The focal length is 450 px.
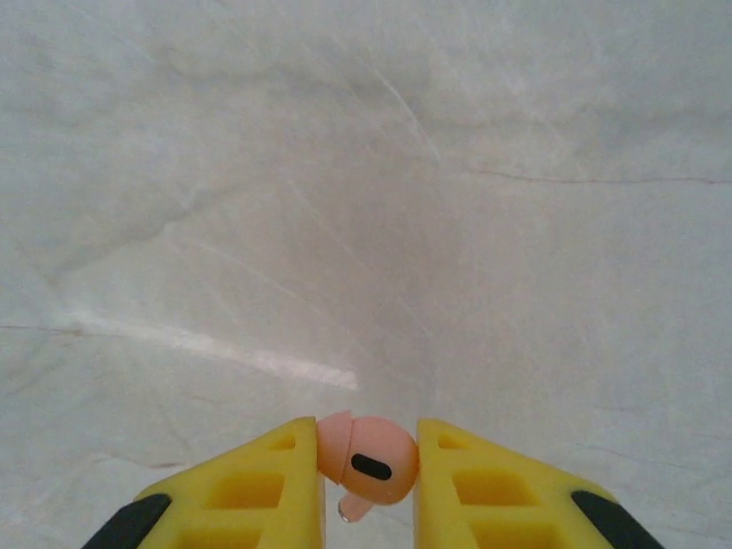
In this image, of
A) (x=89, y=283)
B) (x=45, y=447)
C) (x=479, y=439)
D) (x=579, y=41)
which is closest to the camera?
(x=479, y=439)

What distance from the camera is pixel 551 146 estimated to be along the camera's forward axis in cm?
11.2

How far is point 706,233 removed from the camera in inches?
4.72

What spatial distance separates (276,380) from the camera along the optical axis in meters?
0.138

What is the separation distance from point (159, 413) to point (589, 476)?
14.4 centimetres

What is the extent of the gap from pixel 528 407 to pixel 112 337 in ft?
0.425

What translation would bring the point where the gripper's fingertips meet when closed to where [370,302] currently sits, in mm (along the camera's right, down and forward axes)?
(1, -28, 36)

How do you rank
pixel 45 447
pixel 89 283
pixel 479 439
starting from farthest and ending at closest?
pixel 45 447
pixel 89 283
pixel 479 439

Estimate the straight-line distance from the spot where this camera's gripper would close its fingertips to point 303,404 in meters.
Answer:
0.053

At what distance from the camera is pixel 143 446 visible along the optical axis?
14.9cm

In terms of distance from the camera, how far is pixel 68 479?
154 millimetres

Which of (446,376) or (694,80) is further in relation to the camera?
(446,376)

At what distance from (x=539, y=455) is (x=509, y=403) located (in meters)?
0.024

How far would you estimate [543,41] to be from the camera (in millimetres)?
104

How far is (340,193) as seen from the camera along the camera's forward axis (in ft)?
0.385

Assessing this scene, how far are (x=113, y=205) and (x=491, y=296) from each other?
106mm

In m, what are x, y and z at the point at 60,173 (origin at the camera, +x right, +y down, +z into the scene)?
(-0.079, -0.027, 0.116)

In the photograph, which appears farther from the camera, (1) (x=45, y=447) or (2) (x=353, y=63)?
(1) (x=45, y=447)

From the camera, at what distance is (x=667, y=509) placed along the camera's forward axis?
156 mm

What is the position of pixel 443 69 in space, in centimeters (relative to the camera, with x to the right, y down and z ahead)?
(2.0, -4.9, 10.6)

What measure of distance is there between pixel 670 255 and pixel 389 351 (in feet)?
0.270

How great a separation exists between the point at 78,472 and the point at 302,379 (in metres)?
0.089

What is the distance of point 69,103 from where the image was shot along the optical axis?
110mm

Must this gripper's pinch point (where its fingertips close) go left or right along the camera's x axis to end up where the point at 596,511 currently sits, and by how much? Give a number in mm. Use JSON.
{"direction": "right", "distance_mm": 29}

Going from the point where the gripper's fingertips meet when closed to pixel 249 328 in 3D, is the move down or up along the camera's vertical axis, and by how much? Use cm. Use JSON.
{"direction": "up", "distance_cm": 2.0}

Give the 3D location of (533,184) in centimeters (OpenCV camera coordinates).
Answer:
(4.5, -2.4, 11.6)

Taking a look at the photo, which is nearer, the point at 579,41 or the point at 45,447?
the point at 579,41
